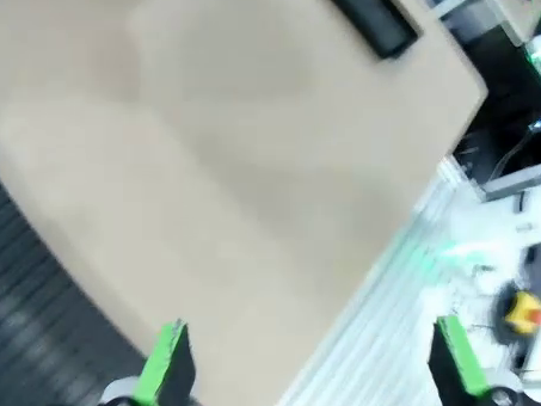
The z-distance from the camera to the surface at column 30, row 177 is 37.4 cm.
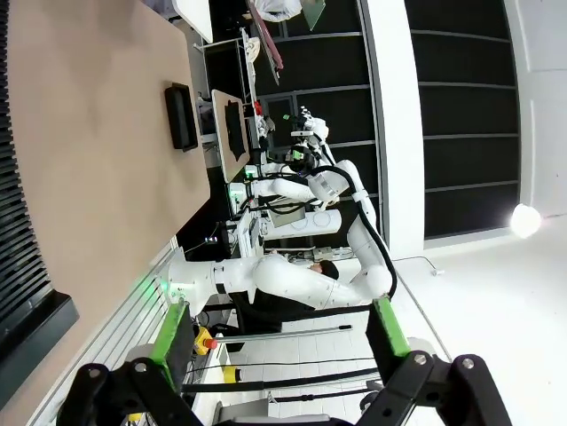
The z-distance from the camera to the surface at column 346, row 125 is 460.5 cm.
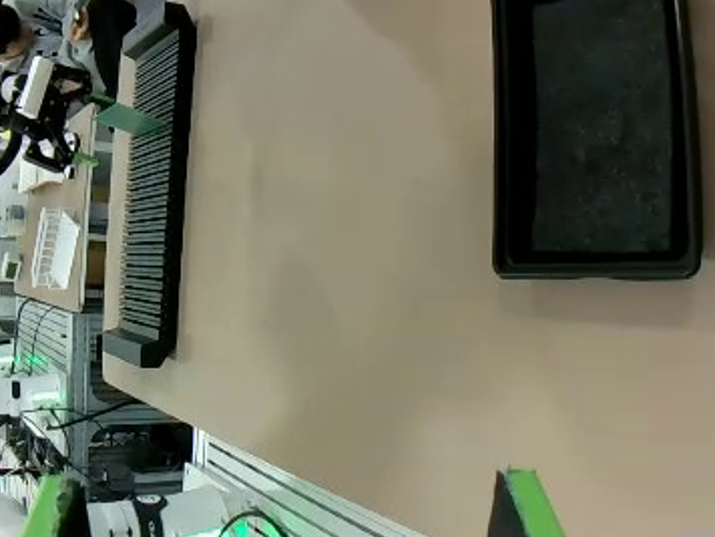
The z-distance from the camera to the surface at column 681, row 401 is 35.2 cm.
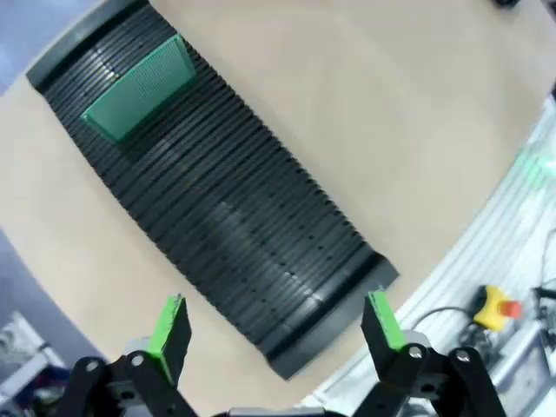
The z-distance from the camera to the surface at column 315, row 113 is 37.1 cm.
